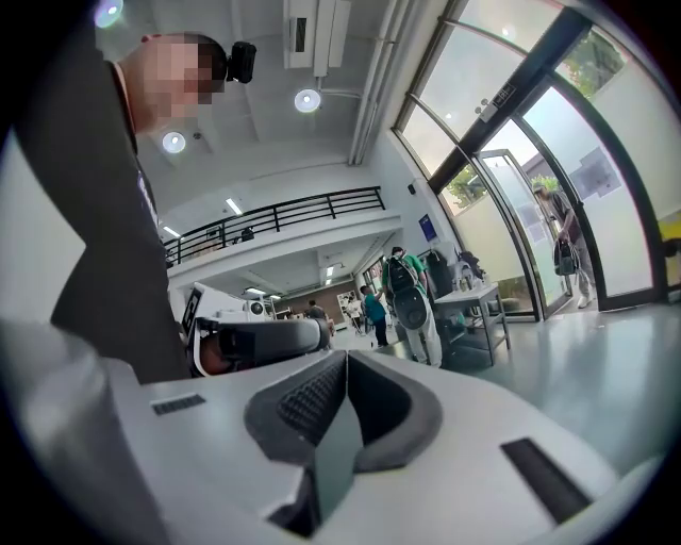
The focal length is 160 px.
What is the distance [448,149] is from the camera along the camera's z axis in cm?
198.4

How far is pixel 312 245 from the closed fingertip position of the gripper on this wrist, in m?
2.998

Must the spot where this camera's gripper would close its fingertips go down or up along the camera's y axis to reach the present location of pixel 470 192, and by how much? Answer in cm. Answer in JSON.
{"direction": "up", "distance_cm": 121.0}

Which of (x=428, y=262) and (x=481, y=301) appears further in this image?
(x=428, y=262)

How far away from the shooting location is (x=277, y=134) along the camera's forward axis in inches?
125.93

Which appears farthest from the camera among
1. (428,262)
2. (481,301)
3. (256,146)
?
(256,146)

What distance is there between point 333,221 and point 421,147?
90.72 inches

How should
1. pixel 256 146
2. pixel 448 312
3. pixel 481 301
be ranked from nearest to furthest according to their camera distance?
pixel 481 301, pixel 448 312, pixel 256 146

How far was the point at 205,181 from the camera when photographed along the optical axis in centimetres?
320.8

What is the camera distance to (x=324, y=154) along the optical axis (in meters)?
3.727

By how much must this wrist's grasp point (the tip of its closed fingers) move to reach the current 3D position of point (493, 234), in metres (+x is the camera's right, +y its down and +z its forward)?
(2.097, -0.534, 1.655)

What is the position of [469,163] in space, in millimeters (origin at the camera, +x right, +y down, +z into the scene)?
(1764, -1492, 1681)

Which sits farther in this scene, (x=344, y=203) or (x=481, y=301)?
(x=344, y=203)

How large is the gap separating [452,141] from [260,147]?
4457 mm

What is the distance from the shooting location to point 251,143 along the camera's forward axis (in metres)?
3.270

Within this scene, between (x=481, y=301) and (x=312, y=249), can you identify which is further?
(x=312, y=249)

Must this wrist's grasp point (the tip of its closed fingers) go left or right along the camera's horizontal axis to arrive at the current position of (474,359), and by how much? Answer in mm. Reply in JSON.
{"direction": "right", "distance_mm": 1383}

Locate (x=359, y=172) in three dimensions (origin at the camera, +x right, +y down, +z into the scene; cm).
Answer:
(37.2, -251.4, 383.8)

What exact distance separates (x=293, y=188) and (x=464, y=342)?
170.96 inches

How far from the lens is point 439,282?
2367 millimetres

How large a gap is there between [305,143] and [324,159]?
0.741 m

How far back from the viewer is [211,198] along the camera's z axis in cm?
337.9

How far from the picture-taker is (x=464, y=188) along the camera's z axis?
79.03 inches

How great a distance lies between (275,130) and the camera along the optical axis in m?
3.071

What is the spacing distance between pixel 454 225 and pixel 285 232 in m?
3.041

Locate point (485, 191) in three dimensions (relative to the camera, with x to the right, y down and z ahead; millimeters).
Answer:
(1967, -1087, 1681)

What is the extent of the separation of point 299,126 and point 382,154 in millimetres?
2216
